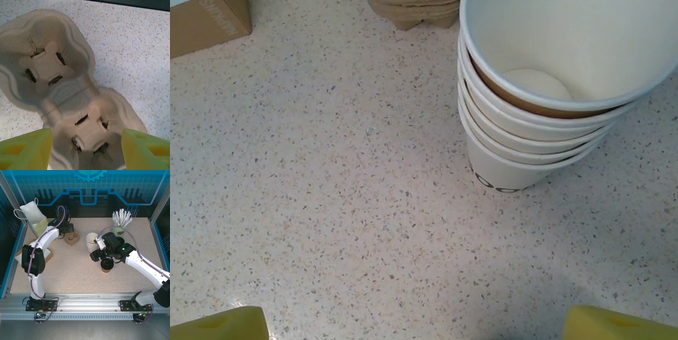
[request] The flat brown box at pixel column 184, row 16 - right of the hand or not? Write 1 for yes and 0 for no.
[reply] 0
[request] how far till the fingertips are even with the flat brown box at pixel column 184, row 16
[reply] The flat brown box at pixel column 184, row 16 is 30.2 cm ahead.
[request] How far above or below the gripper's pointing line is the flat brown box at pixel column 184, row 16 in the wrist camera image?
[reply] Offset is 8.6 cm up.
